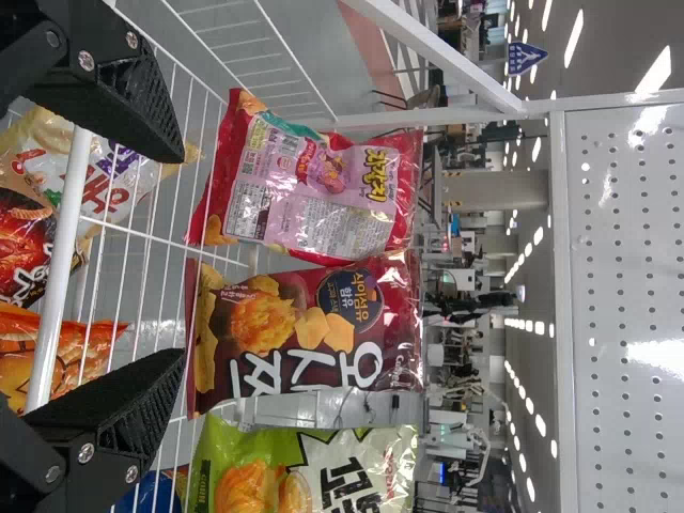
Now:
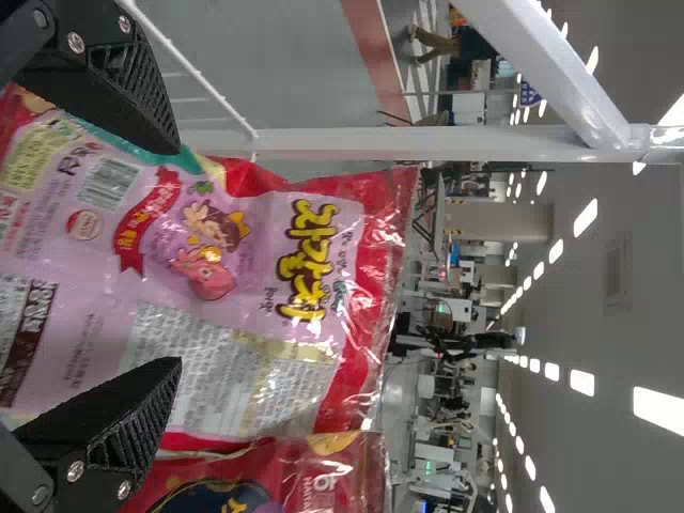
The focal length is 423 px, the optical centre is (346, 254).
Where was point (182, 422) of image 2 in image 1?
[326, 251]
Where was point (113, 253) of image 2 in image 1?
[295, 175]
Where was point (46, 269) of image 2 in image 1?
[270, 182]
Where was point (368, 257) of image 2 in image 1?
[402, 174]
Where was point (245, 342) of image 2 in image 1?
[352, 212]
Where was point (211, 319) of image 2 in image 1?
[336, 202]
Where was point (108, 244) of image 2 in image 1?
[294, 170]
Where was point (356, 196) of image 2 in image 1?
[394, 145]
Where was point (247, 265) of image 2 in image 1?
[348, 179]
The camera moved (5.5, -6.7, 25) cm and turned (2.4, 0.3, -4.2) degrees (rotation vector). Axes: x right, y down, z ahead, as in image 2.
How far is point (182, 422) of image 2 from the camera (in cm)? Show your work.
Match in image 1: (326, 251)
Lens distortion: small
Corrected for the turn = (326, 251) rotated by (-2.4, -0.3, 4.2) degrees = (323, 267)
Shift in y = 267 - 422 = -155 px
Pixels from centre = 267 - 254 = 13 px
Depth = (focal length * move down - pixels from centre * move ahead) / shift = (423 * (-6.7) - 13 * 25) / (-155) = (-2834.1 - 325) / (-155) = -3159.1 / (-155) = 20.4 cm
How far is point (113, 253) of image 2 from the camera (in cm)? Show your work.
Match in image 1: (295, 175)
Lens distortion: small
Corrected for the turn = (295, 175) rotated by (-2.4, -0.3, 4.2) degrees = (298, 190)
Shift in x = 298 - 113 = 185 px
Pixels from centre = 298 - 346 = -48 px
Depth = (focal length * move right - pixels from centre * move ahead) / shift = (423 * 5.5 - (-48) * 25) / 185 = (2326.5 - (-1200)) / 185 = 3526.5 / 185 = 19.1 cm
